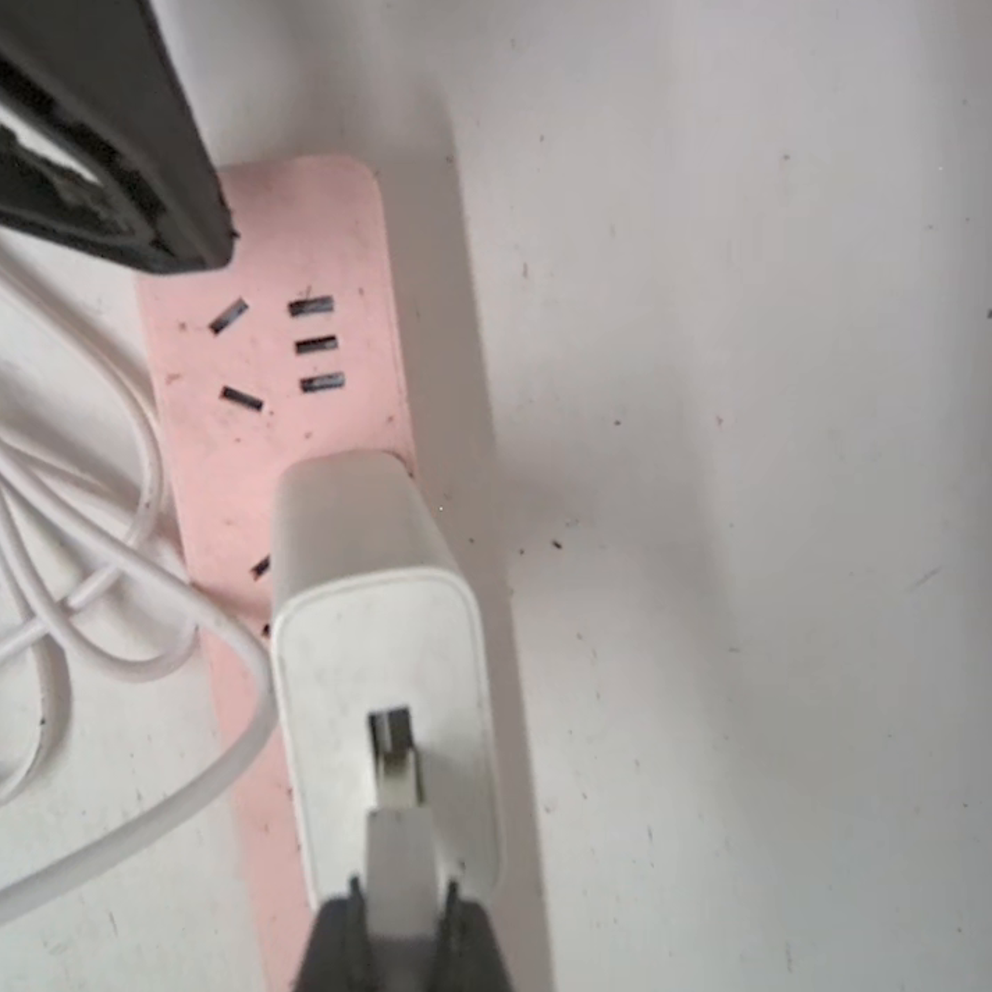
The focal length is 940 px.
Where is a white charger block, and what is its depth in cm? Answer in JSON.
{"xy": [373, 640], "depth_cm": 11.3}
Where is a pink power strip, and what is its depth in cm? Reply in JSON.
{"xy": [270, 338], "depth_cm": 16.3}
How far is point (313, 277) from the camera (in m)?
0.162
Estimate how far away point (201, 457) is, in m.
0.166
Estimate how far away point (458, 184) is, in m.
0.189
